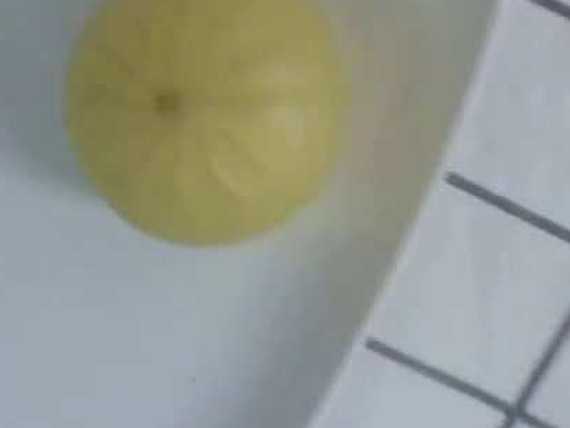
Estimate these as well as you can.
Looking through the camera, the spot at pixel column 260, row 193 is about 232 mm away.
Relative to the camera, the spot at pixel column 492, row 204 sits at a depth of 264 mm.
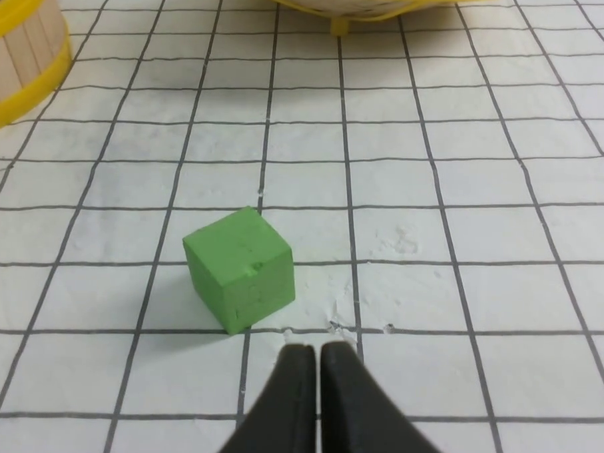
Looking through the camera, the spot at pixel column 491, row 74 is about 413 mm away.
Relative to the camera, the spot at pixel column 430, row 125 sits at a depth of 372 mm.
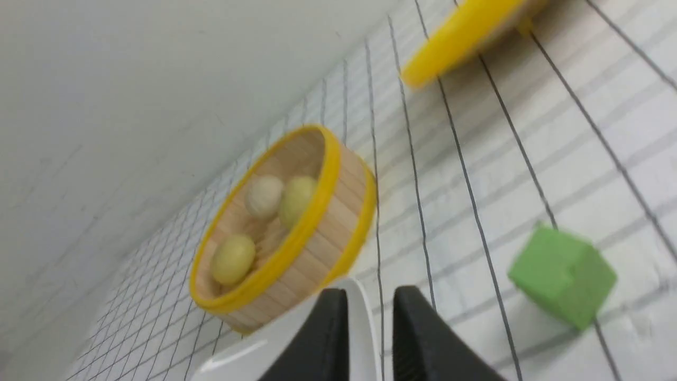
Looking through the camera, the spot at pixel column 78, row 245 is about 1076 mm away.
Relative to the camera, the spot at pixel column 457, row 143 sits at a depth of 443 mm.
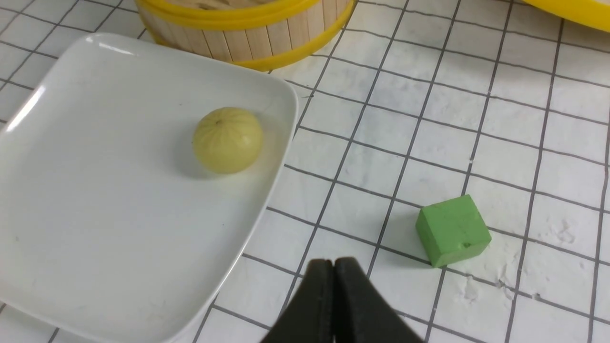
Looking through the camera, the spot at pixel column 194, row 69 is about 389 mm away.
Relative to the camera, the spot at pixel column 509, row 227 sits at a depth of 314 mm.
